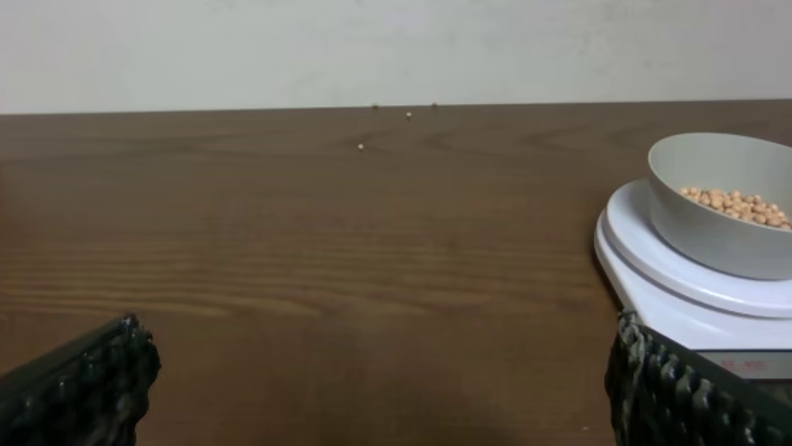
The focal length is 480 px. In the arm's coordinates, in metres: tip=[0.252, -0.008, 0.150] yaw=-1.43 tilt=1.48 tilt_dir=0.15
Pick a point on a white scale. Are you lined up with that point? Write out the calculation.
White scale: at (767, 327)
Where the gripper would land, going straight down: below the picture
Error right in the picture ~ 0.215 m
Error up in the picture ~ 0.125 m
Picture right, in the arm's axes = (cos(yaw), sin(yaw)) = (cos(-1.43), sin(-1.43)) = (0.140, -0.990)
Picture up, in the arm's axes = (-sin(yaw), cos(yaw)) = (0.990, 0.140)
Move = error right * picture right + error up * picture up = 0.215 * (0.140, -0.990) + 0.125 * (0.990, 0.140) = (0.154, -0.195) m
Goal = tip + move = (0.252, -0.008) + (0.154, -0.195) = (0.406, -0.203) m
Length of the move = sqrt(0.154**2 + (-0.195)**2) = 0.248 m
Lined up (within 0.02 m)? 0.248 >= 0.02, so no
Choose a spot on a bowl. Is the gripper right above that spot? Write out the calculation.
Bowl: at (706, 160)
Where the gripper would land, going straight down: below the picture
Error right in the picture ~ 0.229 m
Error up in the picture ~ 0.239 m
Picture right, in the arm's axes = (cos(yaw), sin(yaw)) = (cos(-1.43), sin(-1.43)) = (0.140, -0.990)
Picture up, in the arm's axes = (-sin(yaw), cos(yaw)) = (0.990, 0.140)
Move = error right * picture right + error up * picture up = 0.229 * (0.140, -0.990) + 0.239 * (0.990, 0.140) = (0.269, -0.193) m
Goal = tip + move = (0.252, -0.008) + (0.269, -0.193) = (0.521, -0.201) m
Length of the move = sqrt(0.269**2 + (-0.193)**2) = 0.331 m
Lined up (within 0.02 m)? 0.331 >= 0.02, so no
